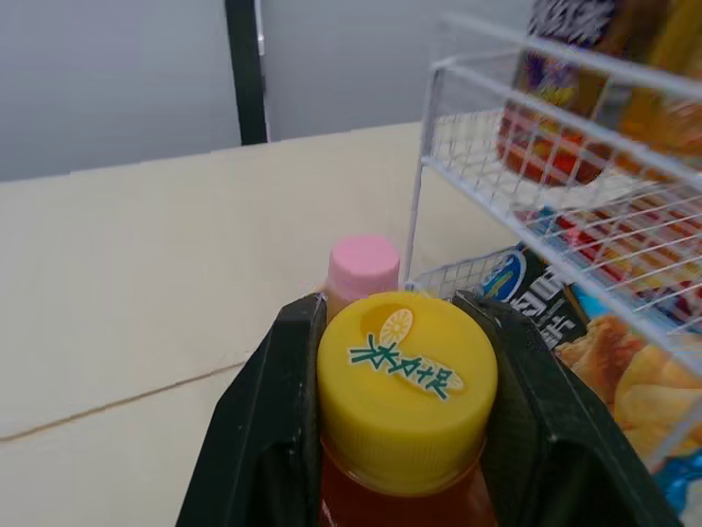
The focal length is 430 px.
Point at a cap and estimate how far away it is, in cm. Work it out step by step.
Position in the image: (408, 365)
Opposite edges: (406, 292), (406, 494)
Size in pixels = 494 - 292 = 202 px
Real size ≈ 3.6 cm
Depth = focal length * real size / size in pixels = 430 * 3.6 / 202 = 7.7 cm
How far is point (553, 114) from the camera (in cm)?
17.0
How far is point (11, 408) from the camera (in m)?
0.29
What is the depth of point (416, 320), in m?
0.08
